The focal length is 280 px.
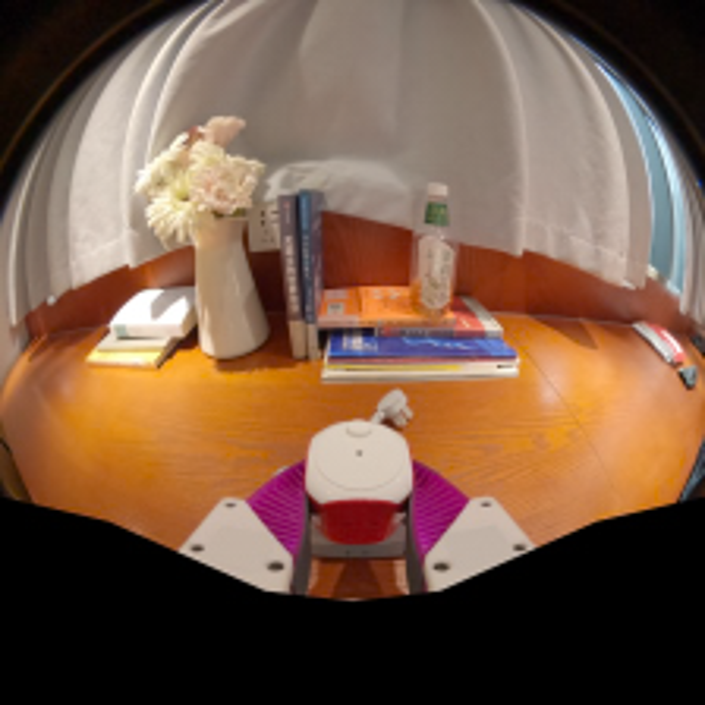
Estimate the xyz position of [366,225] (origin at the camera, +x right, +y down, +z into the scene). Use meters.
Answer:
(0.025, -0.230, 0.463)

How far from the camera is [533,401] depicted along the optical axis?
0.315m

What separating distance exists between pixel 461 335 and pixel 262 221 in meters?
0.377

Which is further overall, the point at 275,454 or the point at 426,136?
the point at 426,136

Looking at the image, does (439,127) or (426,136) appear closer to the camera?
(439,127)

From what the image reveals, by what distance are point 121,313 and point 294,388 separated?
45.5cm

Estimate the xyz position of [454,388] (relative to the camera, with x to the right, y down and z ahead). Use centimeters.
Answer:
(13.5, 4.9, 34.7)

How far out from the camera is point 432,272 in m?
0.361

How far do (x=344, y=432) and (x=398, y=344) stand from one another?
27.7cm

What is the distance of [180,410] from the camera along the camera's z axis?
0.312 meters

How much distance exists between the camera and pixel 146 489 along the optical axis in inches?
7.93

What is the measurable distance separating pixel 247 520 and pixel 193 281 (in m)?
0.581

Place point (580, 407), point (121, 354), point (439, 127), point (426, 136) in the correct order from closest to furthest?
point (580, 407), point (439, 127), point (426, 136), point (121, 354)

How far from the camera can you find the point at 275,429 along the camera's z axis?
11.55 inches

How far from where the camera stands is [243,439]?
0.280 metres

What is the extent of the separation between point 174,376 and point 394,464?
1.321 feet

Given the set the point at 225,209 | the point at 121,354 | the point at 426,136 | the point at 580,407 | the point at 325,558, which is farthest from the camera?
the point at 121,354

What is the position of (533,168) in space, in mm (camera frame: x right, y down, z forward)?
(365, -371, 362)

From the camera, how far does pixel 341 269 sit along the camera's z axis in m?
0.507

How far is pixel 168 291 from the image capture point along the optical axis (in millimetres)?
501

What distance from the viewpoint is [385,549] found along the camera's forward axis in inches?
6.44

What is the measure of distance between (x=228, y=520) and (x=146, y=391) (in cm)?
38.3

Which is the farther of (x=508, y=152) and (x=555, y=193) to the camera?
(x=555, y=193)
